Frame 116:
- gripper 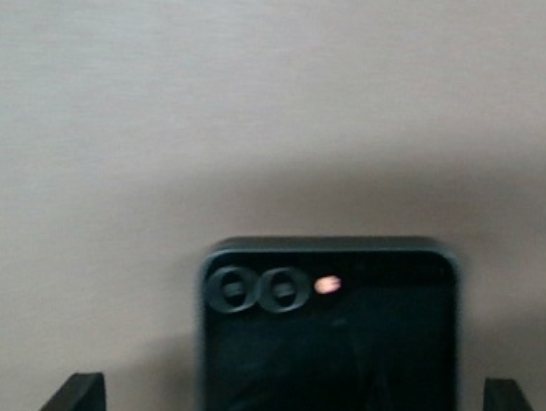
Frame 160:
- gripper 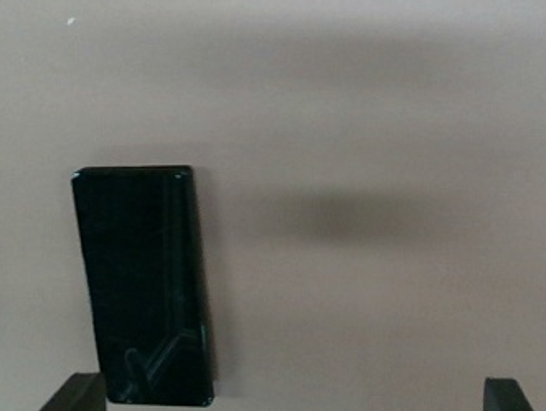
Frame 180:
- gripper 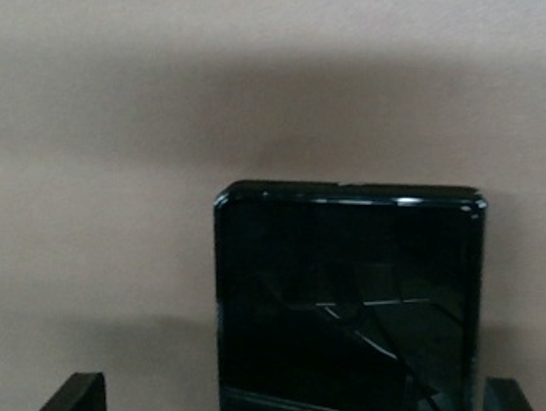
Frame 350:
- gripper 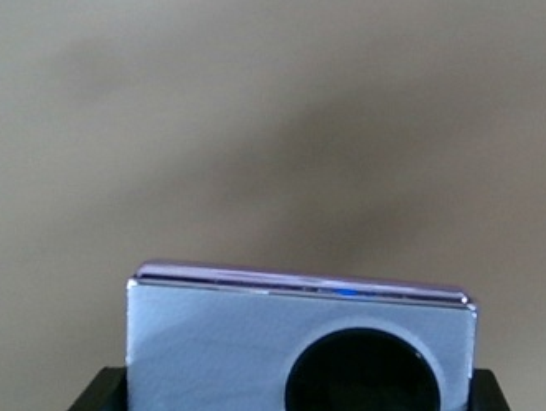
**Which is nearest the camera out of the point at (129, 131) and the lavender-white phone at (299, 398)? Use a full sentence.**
Between the point at (129, 131) and the lavender-white phone at (299, 398), the one closer to the camera is the lavender-white phone at (299, 398).

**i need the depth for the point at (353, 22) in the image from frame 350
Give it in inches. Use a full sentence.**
Relative to the camera, the point at (353, 22) in the image from frame 350 sits at a depth of 12 inches.

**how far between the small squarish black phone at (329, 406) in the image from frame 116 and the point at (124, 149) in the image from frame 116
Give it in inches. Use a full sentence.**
The vector from the small squarish black phone at (329, 406) in the image from frame 116 to the point at (124, 149) in the image from frame 116 has a length of 4 inches.

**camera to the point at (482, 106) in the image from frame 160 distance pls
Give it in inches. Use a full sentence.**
The depth at the point at (482, 106) in the image from frame 160 is 13 inches.

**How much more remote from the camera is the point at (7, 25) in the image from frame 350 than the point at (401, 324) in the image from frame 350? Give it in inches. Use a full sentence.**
The extra depth of the point at (7, 25) in the image from frame 350 over the point at (401, 324) in the image from frame 350 is 7 inches.

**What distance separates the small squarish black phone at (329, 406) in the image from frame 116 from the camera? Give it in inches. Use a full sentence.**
The camera's distance to the small squarish black phone at (329, 406) in the image from frame 116 comes out to 7 inches.

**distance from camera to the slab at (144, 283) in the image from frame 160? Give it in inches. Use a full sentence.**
The distance from the camera to the slab at (144, 283) in the image from frame 160 is 16 inches.

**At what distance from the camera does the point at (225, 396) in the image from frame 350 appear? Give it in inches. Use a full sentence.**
The image puts the point at (225, 396) in the image from frame 350 at a depth of 5 inches.

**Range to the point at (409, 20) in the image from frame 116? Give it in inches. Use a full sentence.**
The range from the camera to the point at (409, 20) in the image from frame 116 is 7 inches.

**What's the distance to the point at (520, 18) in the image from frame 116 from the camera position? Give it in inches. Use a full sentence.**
The point at (520, 18) in the image from frame 116 is at a depth of 7 inches.

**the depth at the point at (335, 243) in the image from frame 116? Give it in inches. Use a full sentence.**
The distance from the camera to the point at (335, 243) in the image from frame 116 is 7 inches.

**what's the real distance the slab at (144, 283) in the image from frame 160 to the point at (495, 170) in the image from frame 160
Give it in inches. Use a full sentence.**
A straight line from the slab at (144, 283) in the image from frame 160 to the point at (495, 170) in the image from frame 160 would be 9 inches long.

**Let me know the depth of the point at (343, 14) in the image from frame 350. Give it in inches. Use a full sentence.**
Relative to the camera, the point at (343, 14) in the image from frame 350 sits at a depth of 12 inches.

